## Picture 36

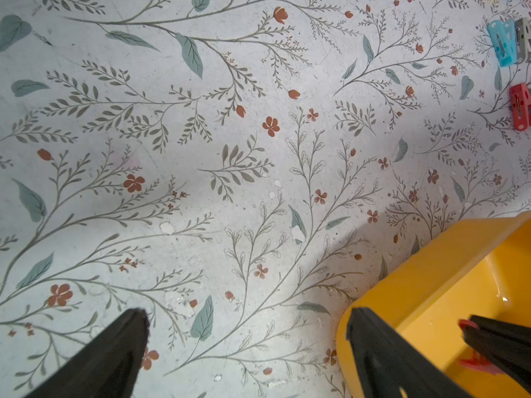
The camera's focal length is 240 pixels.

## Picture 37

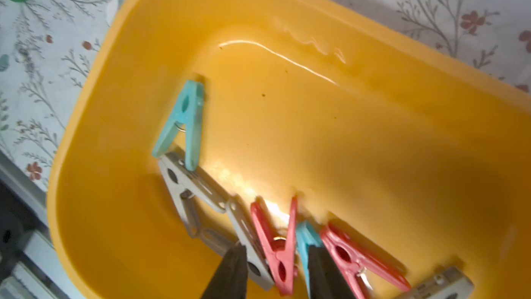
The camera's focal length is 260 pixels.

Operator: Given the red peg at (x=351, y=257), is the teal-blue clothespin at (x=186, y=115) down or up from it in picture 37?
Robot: up
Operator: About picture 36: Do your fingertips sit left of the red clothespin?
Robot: Yep.
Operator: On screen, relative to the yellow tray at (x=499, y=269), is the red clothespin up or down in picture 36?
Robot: up
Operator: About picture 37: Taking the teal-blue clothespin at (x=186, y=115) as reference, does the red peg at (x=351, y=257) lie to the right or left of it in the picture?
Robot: right
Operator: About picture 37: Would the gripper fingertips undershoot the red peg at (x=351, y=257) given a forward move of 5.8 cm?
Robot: Nope.
